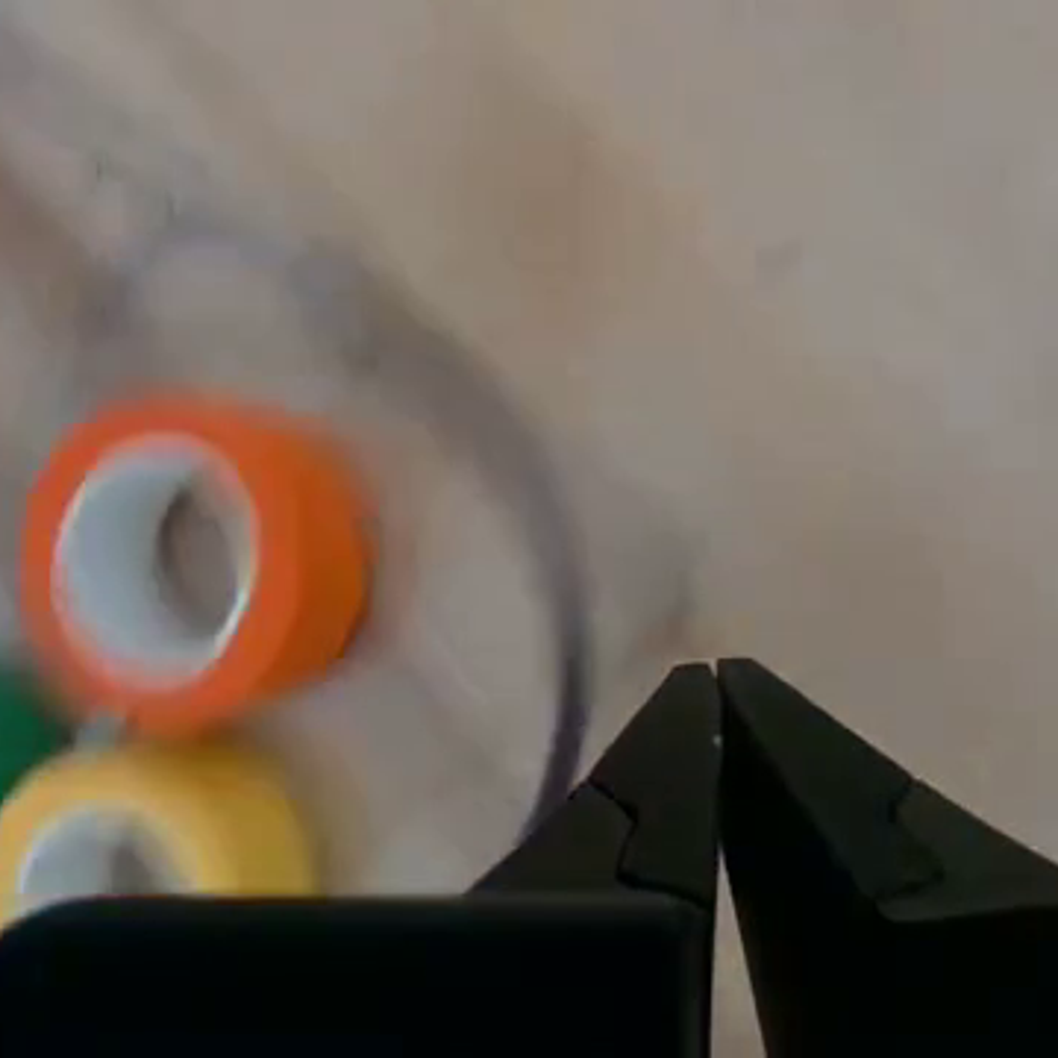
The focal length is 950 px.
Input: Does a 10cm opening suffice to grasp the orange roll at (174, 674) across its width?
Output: yes
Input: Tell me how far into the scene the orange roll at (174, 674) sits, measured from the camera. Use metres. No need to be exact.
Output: 0.17m
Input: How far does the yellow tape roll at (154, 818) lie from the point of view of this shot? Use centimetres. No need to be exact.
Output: 17cm
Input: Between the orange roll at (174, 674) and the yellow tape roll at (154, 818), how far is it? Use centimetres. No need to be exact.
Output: 3cm
